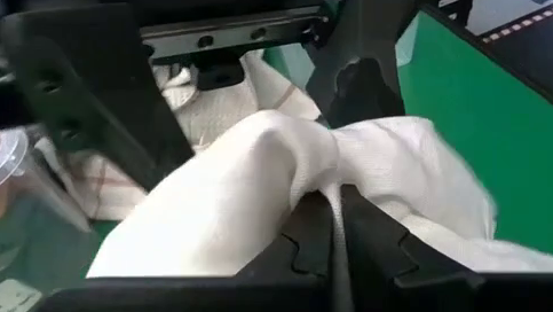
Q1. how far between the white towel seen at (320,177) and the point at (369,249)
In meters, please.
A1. 0.033 m

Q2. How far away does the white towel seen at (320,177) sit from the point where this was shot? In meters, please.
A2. 0.100 m

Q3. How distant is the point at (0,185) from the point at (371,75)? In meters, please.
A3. 0.228 m

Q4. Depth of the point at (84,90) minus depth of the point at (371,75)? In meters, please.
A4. -0.026 m

